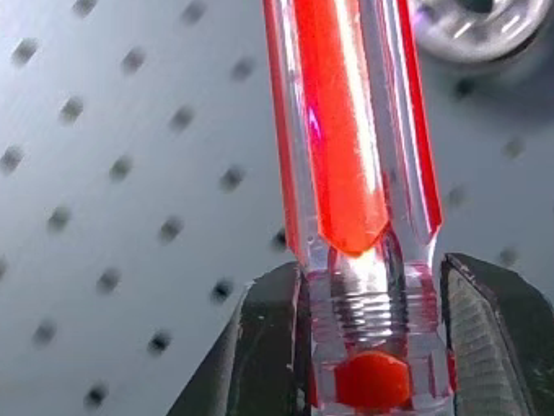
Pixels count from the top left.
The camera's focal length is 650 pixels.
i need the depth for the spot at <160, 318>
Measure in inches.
about 7.5 in

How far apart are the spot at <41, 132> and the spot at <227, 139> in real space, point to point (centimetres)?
about 5.6 cm

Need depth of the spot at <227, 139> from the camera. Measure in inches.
about 7.7 in

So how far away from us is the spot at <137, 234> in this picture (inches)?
about 7.6 in

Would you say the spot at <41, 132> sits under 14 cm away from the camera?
no

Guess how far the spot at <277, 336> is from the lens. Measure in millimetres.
about 77 mm

